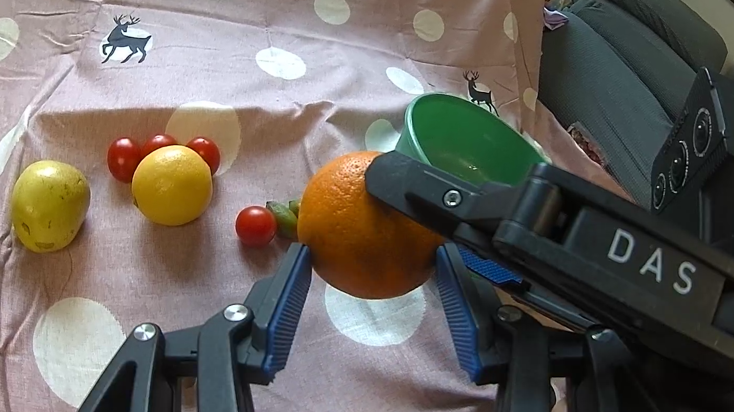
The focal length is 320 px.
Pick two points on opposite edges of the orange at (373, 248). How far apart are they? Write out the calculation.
Physical size ~ 5.7 cm
Opposite edges: (318, 171), (405, 293)
Size in the image = sqrt((405 - 318)**2 + (293 - 171)**2) = 150 px
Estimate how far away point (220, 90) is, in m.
0.263
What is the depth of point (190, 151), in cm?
17.8
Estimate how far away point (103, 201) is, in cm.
16.1
